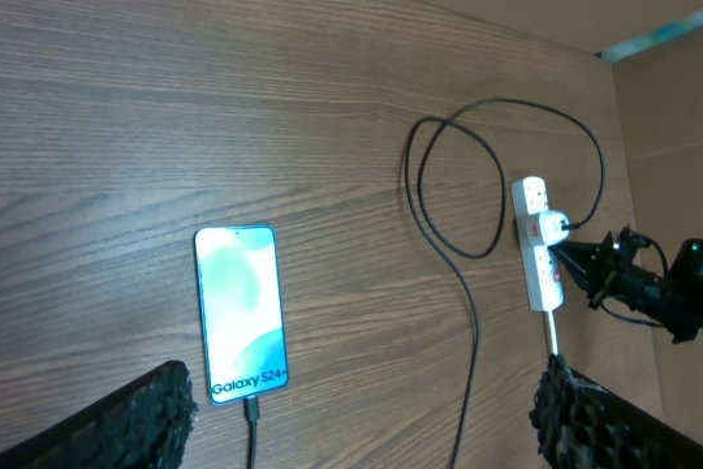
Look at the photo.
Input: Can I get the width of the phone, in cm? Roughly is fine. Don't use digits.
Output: Seven centimetres.
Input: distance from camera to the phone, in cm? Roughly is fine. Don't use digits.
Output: Forty centimetres.
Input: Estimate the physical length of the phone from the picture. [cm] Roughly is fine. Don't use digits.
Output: Sixteen centimetres.
